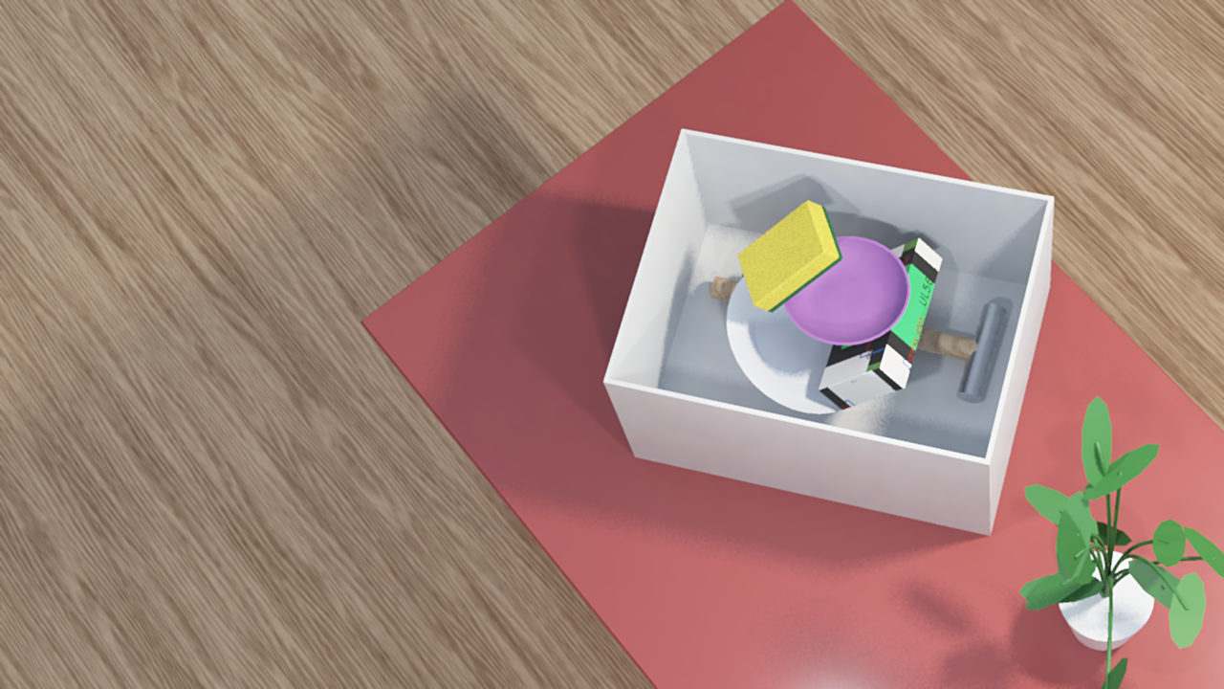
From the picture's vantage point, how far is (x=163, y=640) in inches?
130.75

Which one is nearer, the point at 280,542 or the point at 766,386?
the point at 766,386

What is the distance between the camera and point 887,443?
7.387 ft

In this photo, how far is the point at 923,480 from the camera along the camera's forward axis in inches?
91.46

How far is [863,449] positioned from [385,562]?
1.201 metres

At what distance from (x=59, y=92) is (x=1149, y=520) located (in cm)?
208.0

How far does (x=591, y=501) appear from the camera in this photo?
8.236 feet

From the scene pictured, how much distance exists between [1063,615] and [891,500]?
0.227 metres

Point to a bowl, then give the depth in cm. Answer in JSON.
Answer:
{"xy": [853, 296], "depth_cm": 242.9}

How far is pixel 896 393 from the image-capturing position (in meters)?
2.501

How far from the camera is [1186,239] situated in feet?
10.889

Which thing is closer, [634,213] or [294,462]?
[634,213]

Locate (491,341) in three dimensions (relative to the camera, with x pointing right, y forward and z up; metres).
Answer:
(-0.139, 2.608, 0.004)

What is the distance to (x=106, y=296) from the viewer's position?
140.43 inches

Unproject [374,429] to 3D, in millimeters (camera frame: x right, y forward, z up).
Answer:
(-357, 3403, -127)

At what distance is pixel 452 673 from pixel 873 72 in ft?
3.696

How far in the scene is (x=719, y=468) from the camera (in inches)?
97.45

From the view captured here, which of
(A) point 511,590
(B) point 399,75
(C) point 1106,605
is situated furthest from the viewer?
(B) point 399,75
